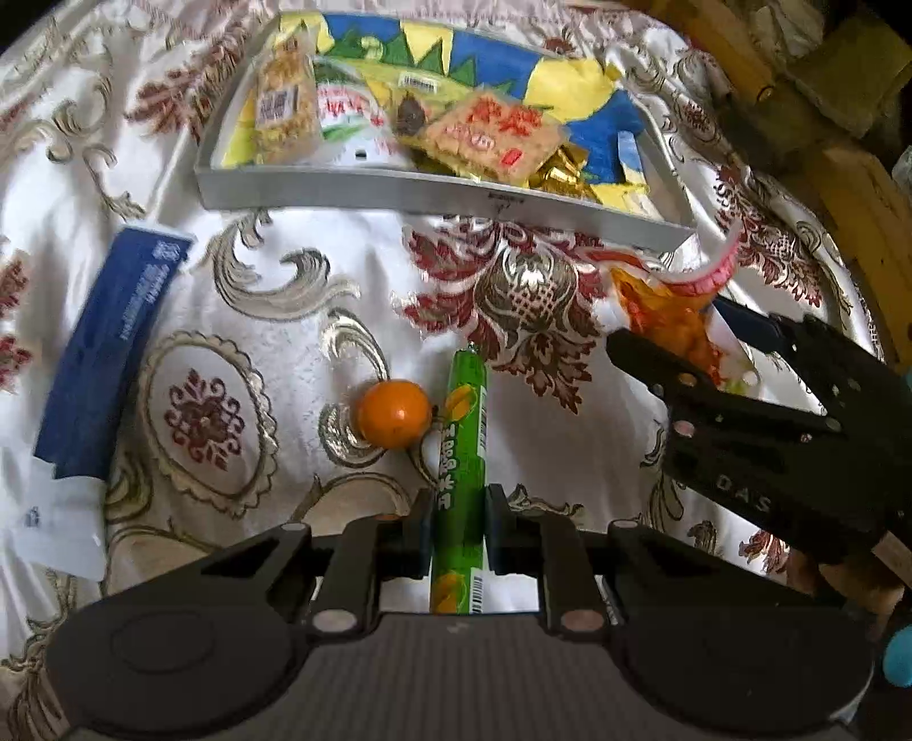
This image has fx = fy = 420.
At a 0.6 inches opening, is the small orange snack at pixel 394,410 too wide for the gripper fingers? Write 1 for yes and 0 for no.
1
In this photo, with respect to the small orange snack, does the shallow grey tray at pixel 251,186 appear left or right?
Left.
To land on the small orange snack, should the shallow grey tray at pixel 251,186 move up or down on screen?
Down.
